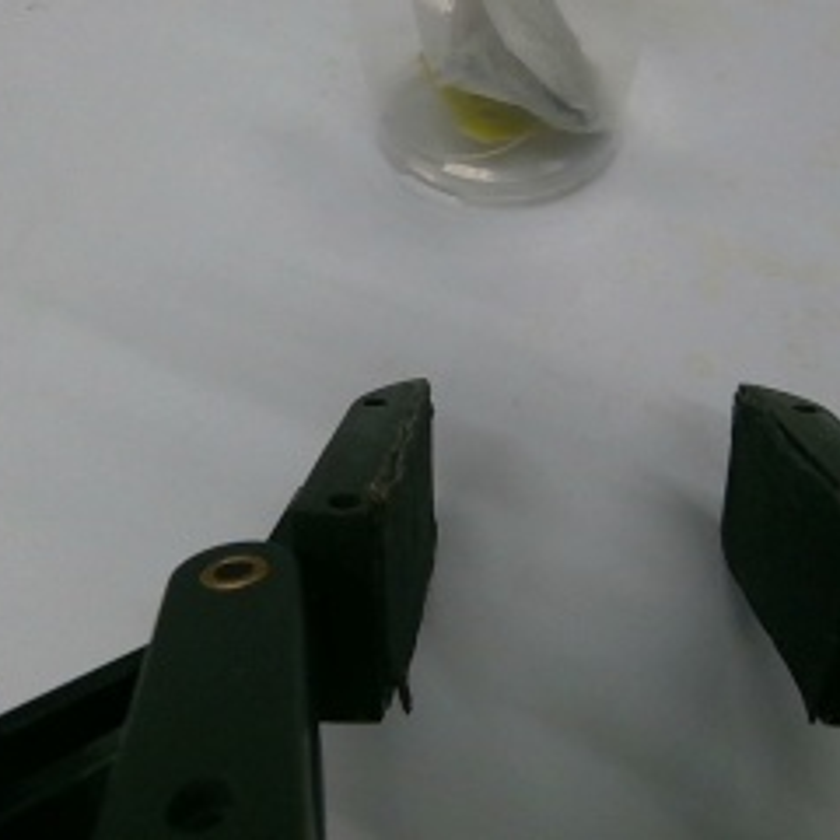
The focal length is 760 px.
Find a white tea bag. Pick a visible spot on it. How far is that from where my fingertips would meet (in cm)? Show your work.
Where the fingertips would meet: pixel (579, 478), depth ≈ 11.2 cm
White tea bag: pixel (502, 50), depth ≈ 12.4 cm
Ahead = object depth - fingertip depth = 12.4 - 11.2 = 1.2 cm
Right of the fingertips ≈ -1.2 cm
Down from the fingertips ≈ -6.9 cm
Straight-line distance = √(ahead² + right² + down²) = √(1.2² + (-1.2)² + (-6.9)²) = 7.1 cm
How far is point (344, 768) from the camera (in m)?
0.093
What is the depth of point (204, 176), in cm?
14.4
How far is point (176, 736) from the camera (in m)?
0.049
